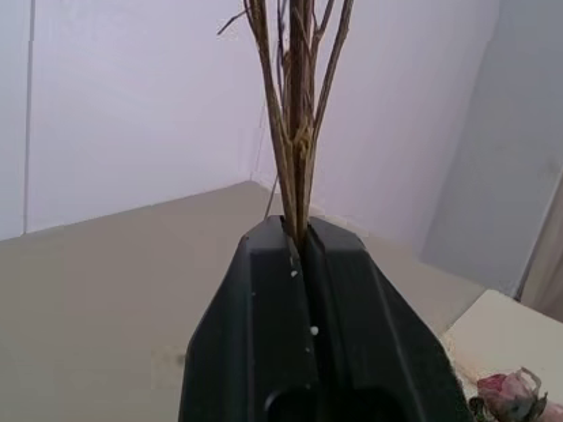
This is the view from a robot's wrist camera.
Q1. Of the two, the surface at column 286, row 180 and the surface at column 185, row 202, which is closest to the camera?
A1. The surface at column 286, row 180 is the nearer one.

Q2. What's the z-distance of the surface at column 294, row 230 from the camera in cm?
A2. 8.8 cm.

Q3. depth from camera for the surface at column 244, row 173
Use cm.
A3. Approximately 90.2 cm.

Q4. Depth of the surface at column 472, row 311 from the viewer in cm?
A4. Somewhere near 67.8 cm.

